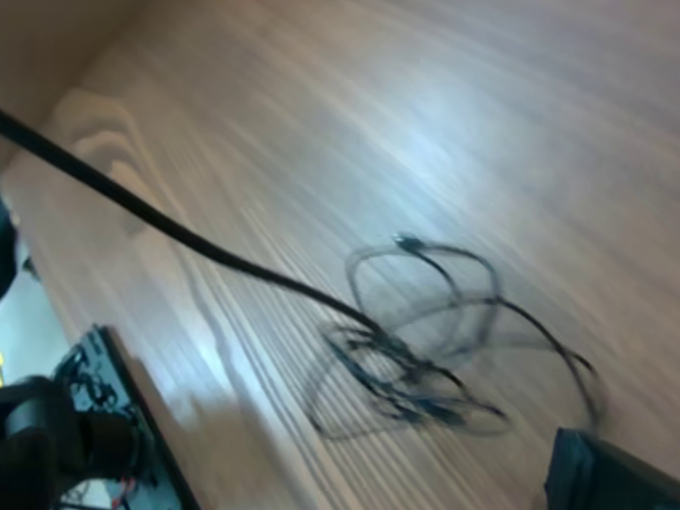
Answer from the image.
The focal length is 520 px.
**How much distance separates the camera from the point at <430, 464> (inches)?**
Close to 15.7 in.

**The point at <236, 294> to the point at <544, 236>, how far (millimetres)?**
~291 mm

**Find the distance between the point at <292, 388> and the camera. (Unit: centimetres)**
46.7 cm, roughly.

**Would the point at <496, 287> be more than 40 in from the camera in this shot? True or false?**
false

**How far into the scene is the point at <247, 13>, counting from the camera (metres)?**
Maybe 0.646 m.

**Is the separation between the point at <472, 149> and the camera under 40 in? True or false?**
true

